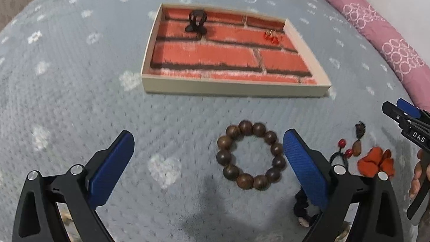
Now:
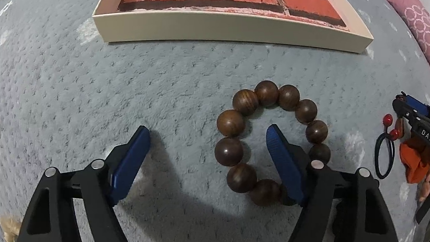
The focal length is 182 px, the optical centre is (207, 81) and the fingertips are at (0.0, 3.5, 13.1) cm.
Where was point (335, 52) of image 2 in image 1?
[299, 98]
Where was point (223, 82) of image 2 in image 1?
[221, 120]
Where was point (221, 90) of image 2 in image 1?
[219, 125]
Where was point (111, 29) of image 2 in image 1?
[153, 86]
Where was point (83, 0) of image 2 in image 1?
[117, 52]
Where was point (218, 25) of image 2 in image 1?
[217, 87]
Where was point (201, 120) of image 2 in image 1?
[208, 141]
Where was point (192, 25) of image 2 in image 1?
[202, 86]
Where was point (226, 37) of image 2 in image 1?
[222, 93]
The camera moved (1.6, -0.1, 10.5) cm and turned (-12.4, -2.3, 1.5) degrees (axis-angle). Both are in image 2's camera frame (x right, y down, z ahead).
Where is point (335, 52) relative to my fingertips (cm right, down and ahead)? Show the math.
In image 1: (299, 98)
Lens distortion: too large to triangulate
Depth by eye ≈ 18.5 cm
Right of the camera ≈ 16.0 cm
Down from the camera ≈ -3.6 cm
Offset = (right, down, depth) − fingertips = (16.0, -3.6, 18.5) − (0.0, 3.5, 13.1) = (16.0, -7.1, 5.4) cm
If I closed now, would that point be between the fingertips? no
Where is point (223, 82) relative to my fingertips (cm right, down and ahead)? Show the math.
In image 1: (221, 120)
Lens distortion: small
Without the rotation = (221, 120) rotated by (12.4, 2.3, -1.5) degrees = (229, 80)
Shift in x = 229 − 223 = 6 px, too small to triangulate
Depth by eye ≈ 14.6 cm
Right of the camera = (x − centre x) × depth ÷ focal length = (223 − 207) × 14.6 ÷ 182 = 1.3 cm
Down from the camera = (y − centre y) × depth ÷ focal length = (82 − 81) × 14.6 ÷ 182 = 0.1 cm
Offset = (right, down, depth) − fingertips = (1.3, 0.1, 14.6) − (0.0, 3.5, 13.1) = (1.3, -3.4, 1.5) cm
If I closed now, would that point be between the fingertips? no
